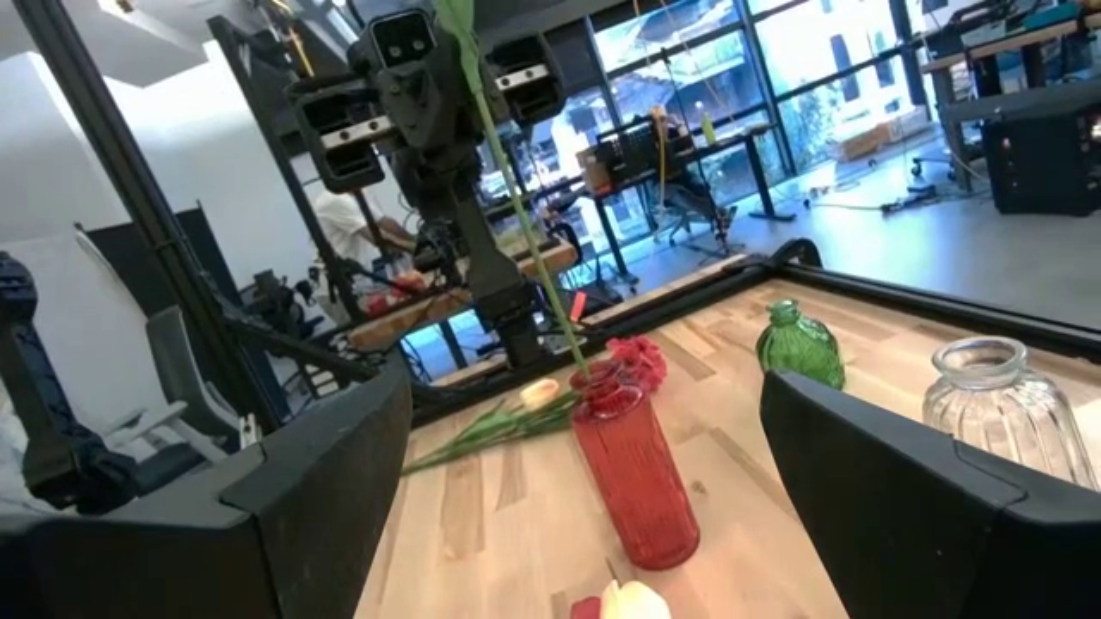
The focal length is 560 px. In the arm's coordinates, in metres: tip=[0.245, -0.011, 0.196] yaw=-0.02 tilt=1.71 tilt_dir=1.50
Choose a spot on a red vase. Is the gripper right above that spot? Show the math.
Red vase: pixel (616, 429)
Going straight down, the gripper lands: below the picture
Error right in the picture ≈ -0.009 m
Error up in the picture ≈ 0.209 m
Picture right, in the arm's axes = (cos(yaw), sin(yaw)) = (cos(-0.02), sin(-0.02)) = (1.000, -0.020)
Picture up, in the arm's axes = (-sin(yaw), cos(yaw)) = (0.020, 1.000)
Move = error right * picture right + error up * picture up = -0.009 * (1.000, -0.020) + 0.209 * (0.020, 1.000) = (-0.005, 0.209) m
Target = tip + move = (0.245, -0.011) + (-0.005, 0.209) = (0.240, 0.198) m
Length of the move = sqrt((-0.005)^2 + 0.209^2) = 0.209 m
Lined up (within 0.02 m)? 0.209 >= 0.02, so no
